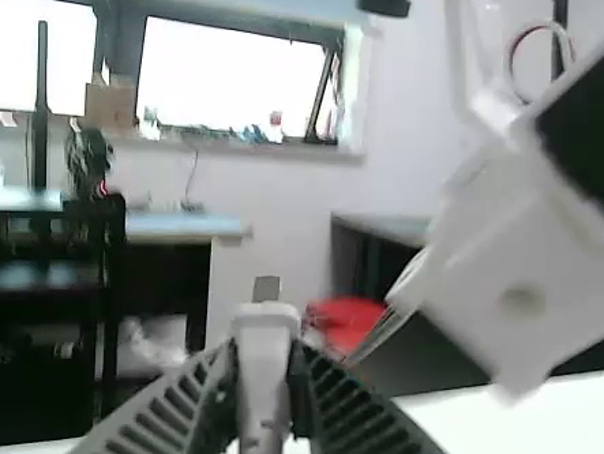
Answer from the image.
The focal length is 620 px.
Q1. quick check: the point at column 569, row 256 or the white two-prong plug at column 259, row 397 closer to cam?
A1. white two-prong plug at column 259, row 397

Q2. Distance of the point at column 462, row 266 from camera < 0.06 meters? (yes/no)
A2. no

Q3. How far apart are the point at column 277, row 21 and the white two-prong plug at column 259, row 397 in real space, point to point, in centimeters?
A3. 197.1

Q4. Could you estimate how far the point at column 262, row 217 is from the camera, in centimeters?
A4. 199.6

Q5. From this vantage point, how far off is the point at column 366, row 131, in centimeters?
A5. 211.4

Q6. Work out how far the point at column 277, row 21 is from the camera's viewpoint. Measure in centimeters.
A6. 196.6

